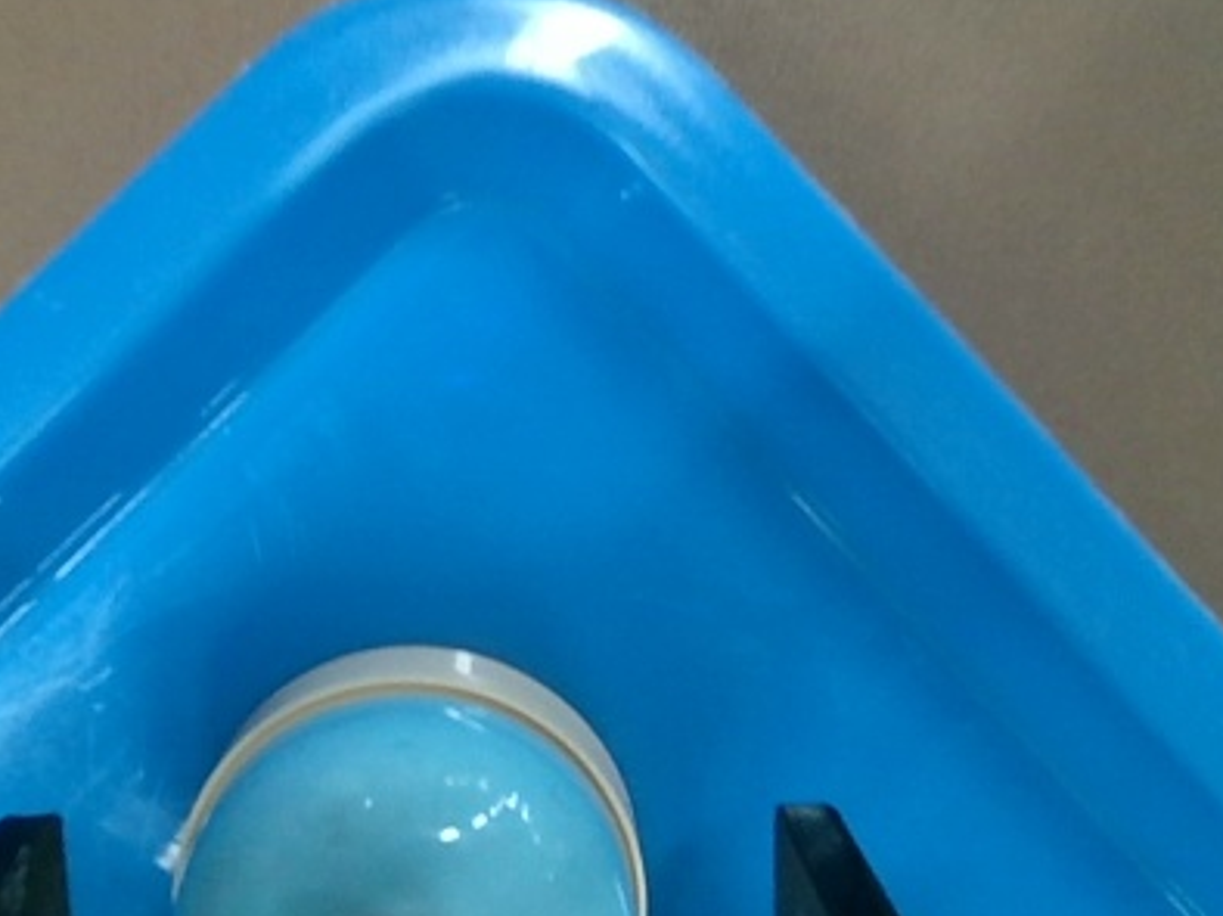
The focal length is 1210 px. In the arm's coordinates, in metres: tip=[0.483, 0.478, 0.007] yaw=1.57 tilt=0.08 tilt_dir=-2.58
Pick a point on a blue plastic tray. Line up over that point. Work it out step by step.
Blue plastic tray: pixel (476, 340)
Going straight down, the gripper lands at: (421, 830)
Gap right in the picture ≈ 0.008 m
Gap up in the picture ≈ 0.067 m
Picture right, in the arm's axes = (cos(yaw), sin(yaw)) = (cos(1.57), sin(1.57)) = (0.001, 1.000)
Picture up, in the arm's axes = (-sin(yaw), cos(yaw)) = (-1.000, 0.001)
Move = gap right × picture right + gap up × picture up = 0.008 × (0.001, 1.000) + 0.067 × (-1.000, 0.001) = (-0.067, 0.008) m
New position = tip + move = (0.483, 0.478) + (-0.067, 0.008) = (0.416, 0.486) m
Length of the move = √((-0.067)² + 0.008²) = 0.067 m
Lined up before moving (within 0.02 m)? 0.067 ≥ 0.02, so no
